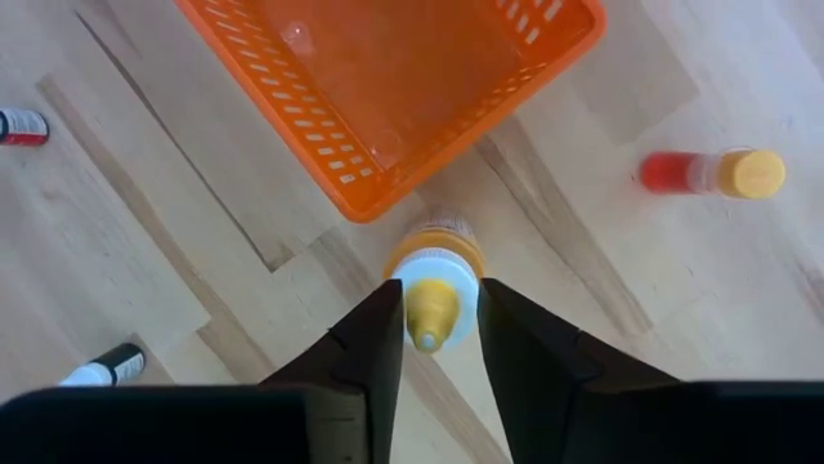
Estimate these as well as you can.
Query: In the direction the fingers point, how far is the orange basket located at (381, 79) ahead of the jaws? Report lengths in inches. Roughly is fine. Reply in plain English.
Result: The fingertips would draw level with the orange basket located at (381, 79) after a forward move of 5 inches.
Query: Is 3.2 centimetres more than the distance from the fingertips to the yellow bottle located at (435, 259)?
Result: yes
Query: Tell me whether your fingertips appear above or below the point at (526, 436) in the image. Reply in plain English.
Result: In the image, the fingertips are above the point at (526, 436).
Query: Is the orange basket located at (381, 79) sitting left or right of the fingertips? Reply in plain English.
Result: To grasp the orange basket located at (381, 79), the jaws have to slide left.
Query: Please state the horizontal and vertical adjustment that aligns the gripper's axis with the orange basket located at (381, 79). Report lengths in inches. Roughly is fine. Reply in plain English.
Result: The alignment correction needed for the orange basket located at (381, 79) in the tool frame is 1 inch to the left and 2 inches up.
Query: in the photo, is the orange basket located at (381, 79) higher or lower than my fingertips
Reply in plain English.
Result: In the photo, the orange basket located at (381, 79) appears higher than the fingertips.
